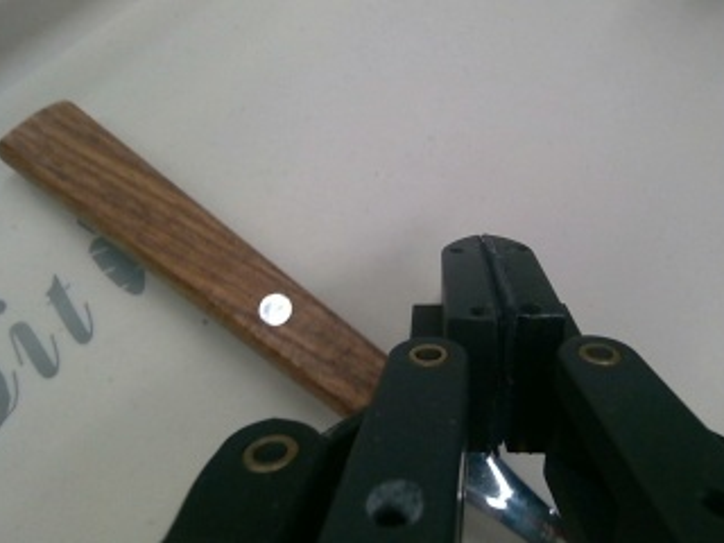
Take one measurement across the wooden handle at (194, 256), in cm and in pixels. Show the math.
Actual size: about 1.5 cm
Edge pixels: (174, 284), (220, 223)
Size in pixels = sqrt((220 - 174)^2 + (284 - 223)^2) = 76 px
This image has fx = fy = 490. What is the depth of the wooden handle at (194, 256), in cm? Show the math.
Depth = focal length * actual size / size in pixels = 490 * 1.5 / 76 = 9.7 cm
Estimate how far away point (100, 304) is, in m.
0.10
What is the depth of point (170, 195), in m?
0.10
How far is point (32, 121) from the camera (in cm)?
9.4
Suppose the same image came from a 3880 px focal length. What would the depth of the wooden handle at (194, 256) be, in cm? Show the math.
Depth = focal length * actual size / size in pixels = 3880 * 1.5 / 76 = 76.6 cm
